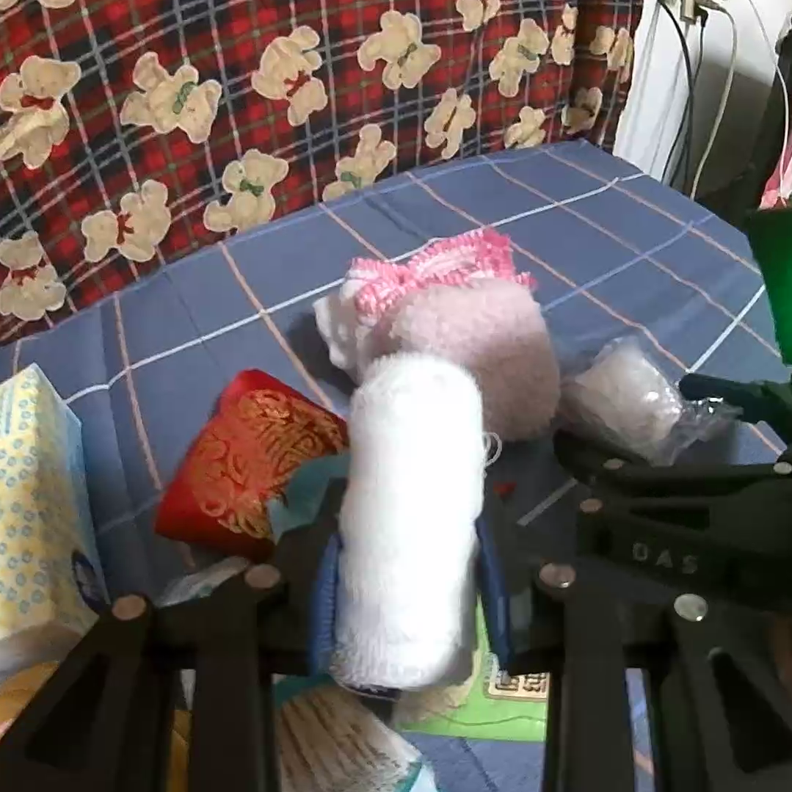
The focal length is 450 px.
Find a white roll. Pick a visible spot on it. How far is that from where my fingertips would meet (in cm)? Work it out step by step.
Where the fingertips would meet: pixel (409, 495), depth ≈ 13.1 cm
White roll: pixel (412, 503), depth ≈ 9.2 cm
Forward = object depth - fingertip depth = 9.2 - 13.1 = -3.9 cm
Right of the fingertips ≈ 0.1 cm
Down from the fingertips ≈ -0.8 cm
Total distance = sqrt(forward^2 + right^2 + down^2) = sqrt((-3.9)^2 + 0.1^2 + (-0.8)^2) = 4.0 cm
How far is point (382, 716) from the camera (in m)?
0.116
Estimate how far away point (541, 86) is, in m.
0.408
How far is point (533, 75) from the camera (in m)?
0.389
